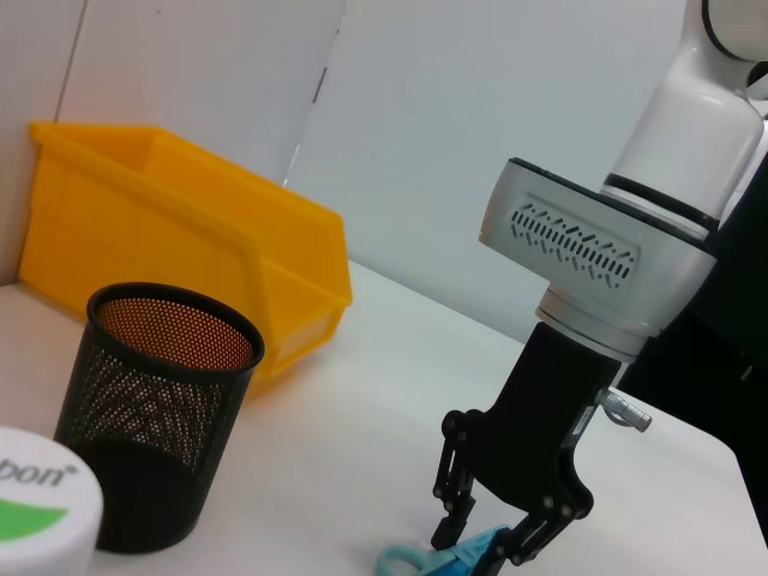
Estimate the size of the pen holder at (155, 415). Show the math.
True size ≈ 12.9 cm
Opposite edges: (118, 552), (186, 289)
Size in pixels = sqrt((186 - 118)^2 + (552 - 289)^2) = 272 px
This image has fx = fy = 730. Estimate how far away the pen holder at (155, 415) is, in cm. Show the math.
Distance from the camera = focal length * true size / size in pixels = 730 * 12.9 / 272 = 34.6 cm
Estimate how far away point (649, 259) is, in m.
0.31
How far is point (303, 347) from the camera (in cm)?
54.1
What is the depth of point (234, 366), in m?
0.37
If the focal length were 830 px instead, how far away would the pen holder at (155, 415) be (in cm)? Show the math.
Distance from the camera = focal length * true size / size in pixels = 830 * 12.9 / 272 = 39.4 cm
